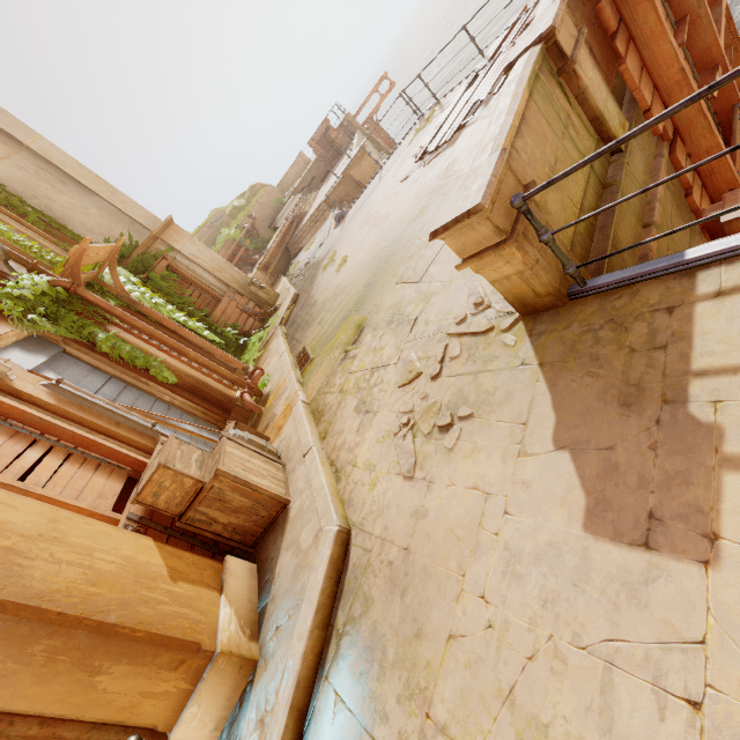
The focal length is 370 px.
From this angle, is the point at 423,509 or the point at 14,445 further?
the point at 14,445

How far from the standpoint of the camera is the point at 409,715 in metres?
2.23

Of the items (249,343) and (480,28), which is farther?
(480,28)

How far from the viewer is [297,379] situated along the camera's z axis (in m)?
7.19

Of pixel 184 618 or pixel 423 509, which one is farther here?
pixel 184 618

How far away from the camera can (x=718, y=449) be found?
1.79m

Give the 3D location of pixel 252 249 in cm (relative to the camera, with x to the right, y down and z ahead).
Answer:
(-681, -702, 2148)

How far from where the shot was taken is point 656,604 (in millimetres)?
1664

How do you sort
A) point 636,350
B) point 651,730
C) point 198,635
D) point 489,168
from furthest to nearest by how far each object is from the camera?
1. point 198,635
2. point 489,168
3. point 636,350
4. point 651,730

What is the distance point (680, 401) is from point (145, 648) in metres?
4.17

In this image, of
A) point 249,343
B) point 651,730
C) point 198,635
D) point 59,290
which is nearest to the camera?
point 651,730

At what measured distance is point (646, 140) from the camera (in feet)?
14.8

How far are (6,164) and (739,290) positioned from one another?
15.9 m

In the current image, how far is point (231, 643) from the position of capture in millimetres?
3330

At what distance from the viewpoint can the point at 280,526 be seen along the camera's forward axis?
14.4 feet

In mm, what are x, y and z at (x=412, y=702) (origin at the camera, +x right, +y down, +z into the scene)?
(258, 2032, 2262)

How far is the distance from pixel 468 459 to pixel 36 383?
5.72m

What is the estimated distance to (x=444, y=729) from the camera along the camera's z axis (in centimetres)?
205

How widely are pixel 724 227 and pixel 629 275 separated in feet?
1.98

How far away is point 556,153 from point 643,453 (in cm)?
286

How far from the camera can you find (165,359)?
732 centimetres

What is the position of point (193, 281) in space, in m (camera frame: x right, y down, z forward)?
(-6.09, -3.06, 12.79)

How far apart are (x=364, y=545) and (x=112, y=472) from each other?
3.62 metres
